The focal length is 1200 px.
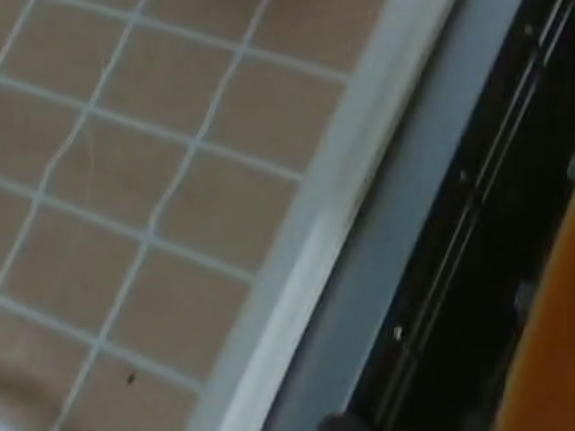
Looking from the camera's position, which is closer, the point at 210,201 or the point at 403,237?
the point at 403,237

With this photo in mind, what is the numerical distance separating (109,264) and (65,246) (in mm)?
20

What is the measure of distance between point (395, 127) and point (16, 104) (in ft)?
0.897

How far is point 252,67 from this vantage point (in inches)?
17.40

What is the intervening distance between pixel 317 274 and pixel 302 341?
0.041ft

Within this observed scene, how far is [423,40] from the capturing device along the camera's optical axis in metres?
0.230

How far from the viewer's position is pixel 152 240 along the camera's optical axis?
43.0cm

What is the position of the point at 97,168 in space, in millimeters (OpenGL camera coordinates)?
(-71, 18, -446)

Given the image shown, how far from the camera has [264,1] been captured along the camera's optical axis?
0.451 m

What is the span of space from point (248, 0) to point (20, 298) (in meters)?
0.140

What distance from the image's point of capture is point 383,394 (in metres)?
0.210

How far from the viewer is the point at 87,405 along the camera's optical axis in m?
0.415

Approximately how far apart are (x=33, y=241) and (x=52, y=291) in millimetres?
23

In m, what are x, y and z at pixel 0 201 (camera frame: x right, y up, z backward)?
(-0.109, 0.005, -0.453)

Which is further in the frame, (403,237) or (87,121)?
(87,121)

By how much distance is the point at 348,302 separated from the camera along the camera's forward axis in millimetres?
214

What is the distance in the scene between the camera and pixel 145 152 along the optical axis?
0.443 m

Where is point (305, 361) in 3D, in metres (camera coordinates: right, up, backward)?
(0.003, -0.025, -0.211)

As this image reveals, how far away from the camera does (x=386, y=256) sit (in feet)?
0.708
